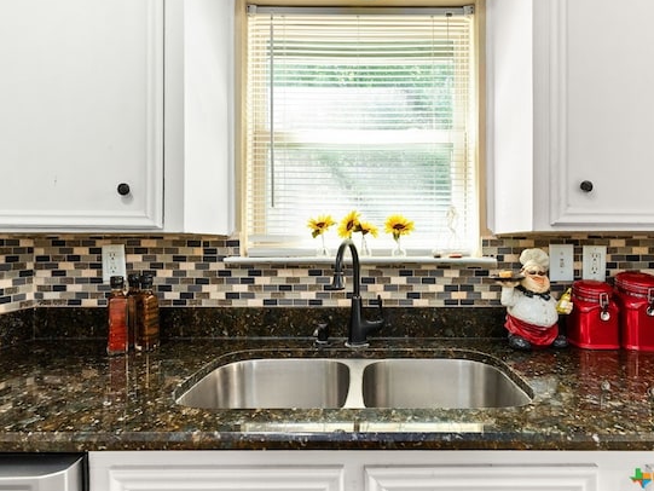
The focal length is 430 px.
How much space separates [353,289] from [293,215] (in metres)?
0.39

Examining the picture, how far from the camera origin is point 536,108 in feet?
3.77

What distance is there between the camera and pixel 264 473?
33.3 inches

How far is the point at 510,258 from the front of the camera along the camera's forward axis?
4.93ft

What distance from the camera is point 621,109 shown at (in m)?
1.13

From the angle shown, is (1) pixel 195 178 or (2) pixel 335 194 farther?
(2) pixel 335 194

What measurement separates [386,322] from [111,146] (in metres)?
1.02

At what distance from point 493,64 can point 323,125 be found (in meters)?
0.63

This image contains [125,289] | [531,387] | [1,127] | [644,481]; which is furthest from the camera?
[125,289]

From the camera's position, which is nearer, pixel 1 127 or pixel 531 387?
pixel 531 387

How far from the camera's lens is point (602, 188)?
114cm

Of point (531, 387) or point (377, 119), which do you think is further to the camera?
point (377, 119)

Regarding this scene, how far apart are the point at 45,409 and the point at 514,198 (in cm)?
131

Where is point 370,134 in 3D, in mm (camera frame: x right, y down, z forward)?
(166, -418, 1617)

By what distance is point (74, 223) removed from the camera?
1.23m

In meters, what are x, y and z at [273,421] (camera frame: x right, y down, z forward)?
(-0.10, 0.35, 0.86)

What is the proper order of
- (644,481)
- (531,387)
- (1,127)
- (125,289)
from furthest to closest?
(125,289) → (1,127) → (531,387) → (644,481)

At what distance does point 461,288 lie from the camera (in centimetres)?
152

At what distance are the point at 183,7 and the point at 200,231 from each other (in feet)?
2.08

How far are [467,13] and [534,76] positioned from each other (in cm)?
57

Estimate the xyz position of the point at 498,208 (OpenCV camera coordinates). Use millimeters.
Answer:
(579, -124, 1422)

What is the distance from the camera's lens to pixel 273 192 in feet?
5.34

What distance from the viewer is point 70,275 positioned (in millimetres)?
1589
